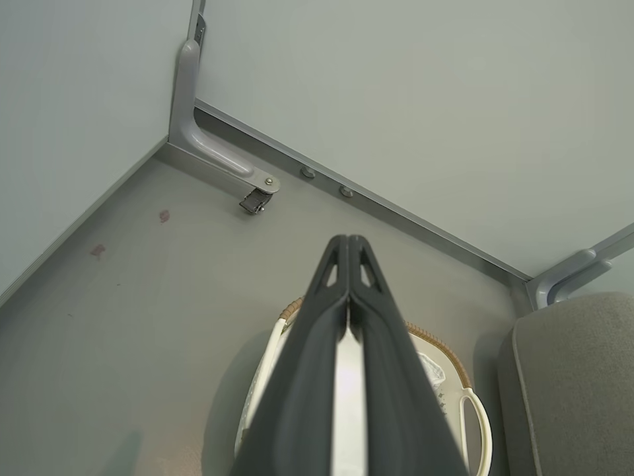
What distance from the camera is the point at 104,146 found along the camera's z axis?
1.287 feet

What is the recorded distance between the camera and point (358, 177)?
701 mm

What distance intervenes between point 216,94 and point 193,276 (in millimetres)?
355

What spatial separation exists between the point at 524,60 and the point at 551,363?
491 mm

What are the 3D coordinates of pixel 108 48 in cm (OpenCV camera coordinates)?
(-20.2, -18.4, 31.1)

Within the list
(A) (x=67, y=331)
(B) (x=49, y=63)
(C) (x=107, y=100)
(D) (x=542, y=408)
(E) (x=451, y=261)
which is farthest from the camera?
(E) (x=451, y=261)

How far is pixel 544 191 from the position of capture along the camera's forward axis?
2.056ft

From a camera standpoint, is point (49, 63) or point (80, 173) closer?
point (49, 63)

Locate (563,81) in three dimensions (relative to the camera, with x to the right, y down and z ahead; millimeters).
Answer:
(400, -254, 477)

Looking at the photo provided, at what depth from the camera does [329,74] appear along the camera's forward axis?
553mm

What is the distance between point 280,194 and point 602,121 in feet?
2.028

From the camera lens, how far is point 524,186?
0.630 m

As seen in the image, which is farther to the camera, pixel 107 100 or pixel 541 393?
pixel 541 393

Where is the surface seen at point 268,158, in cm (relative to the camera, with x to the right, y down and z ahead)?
(-11.1, -18.7, 75.5)

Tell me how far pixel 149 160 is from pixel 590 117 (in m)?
0.796

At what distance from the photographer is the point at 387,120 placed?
0.591 m

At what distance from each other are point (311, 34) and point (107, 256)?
1.545 ft

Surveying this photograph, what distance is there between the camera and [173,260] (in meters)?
0.531

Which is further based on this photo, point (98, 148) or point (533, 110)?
point (533, 110)

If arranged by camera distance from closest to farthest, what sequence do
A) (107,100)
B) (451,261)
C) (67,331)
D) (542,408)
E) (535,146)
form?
(107,100) → (67,331) → (542,408) → (535,146) → (451,261)

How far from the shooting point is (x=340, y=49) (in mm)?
520

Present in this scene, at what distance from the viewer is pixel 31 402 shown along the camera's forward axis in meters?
0.371

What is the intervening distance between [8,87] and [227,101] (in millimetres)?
437
